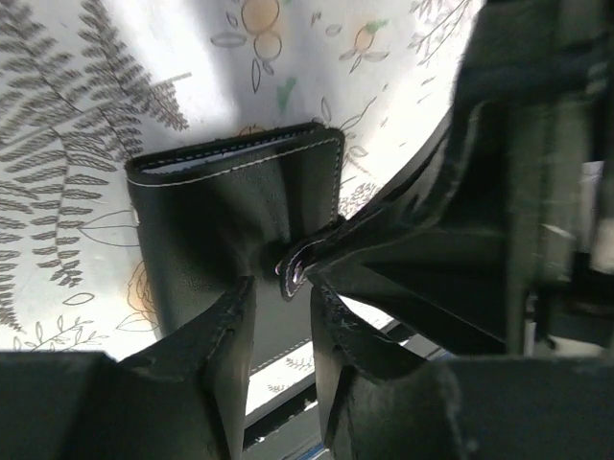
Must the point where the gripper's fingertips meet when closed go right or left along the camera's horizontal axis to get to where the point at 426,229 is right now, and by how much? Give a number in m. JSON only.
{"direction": "right", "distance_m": 0.036}

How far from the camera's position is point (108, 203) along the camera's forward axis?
126mm

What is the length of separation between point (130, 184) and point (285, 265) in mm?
64

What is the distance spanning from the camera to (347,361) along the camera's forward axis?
0.074 metres

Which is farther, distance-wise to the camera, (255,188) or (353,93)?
(353,93)

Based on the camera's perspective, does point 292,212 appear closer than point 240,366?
No

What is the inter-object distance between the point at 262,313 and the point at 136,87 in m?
0.096

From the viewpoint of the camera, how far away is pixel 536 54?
0.179ft

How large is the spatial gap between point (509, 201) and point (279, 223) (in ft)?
0.299

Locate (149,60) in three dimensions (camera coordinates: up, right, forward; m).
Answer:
(0.047, -0.044, 0.112)

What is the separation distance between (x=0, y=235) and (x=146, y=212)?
41 millimetres

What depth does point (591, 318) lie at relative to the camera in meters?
0.079

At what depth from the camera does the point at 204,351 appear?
0.080 metres

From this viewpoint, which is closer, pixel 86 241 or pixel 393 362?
pixel 393 362

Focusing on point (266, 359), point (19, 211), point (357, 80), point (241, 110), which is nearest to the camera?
point (19, 211)

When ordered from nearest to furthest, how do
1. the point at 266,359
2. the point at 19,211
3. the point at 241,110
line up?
the point at 19,211 → the point at 241,110 → the point at 266,359

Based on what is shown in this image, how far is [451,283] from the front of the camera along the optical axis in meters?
0.120

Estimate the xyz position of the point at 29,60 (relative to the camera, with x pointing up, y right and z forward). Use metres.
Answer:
(0.041, -0.068, 0.097)

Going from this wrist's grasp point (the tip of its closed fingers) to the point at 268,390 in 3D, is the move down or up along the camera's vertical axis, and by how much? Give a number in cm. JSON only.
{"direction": "down", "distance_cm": 7.1}

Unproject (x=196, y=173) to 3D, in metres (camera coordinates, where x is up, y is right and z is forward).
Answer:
(0.016, -0.033, 0.120)

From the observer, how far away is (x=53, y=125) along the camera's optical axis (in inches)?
4.21

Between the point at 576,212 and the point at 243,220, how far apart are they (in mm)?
97

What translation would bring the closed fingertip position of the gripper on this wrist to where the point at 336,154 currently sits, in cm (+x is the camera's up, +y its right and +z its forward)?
(4.8, 2.0, 0.2)

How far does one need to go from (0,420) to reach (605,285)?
9.5 centimetres

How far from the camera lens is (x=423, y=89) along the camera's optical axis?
7.06 inches

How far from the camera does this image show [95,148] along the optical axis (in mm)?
116

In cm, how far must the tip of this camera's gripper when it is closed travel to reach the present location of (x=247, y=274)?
1.4
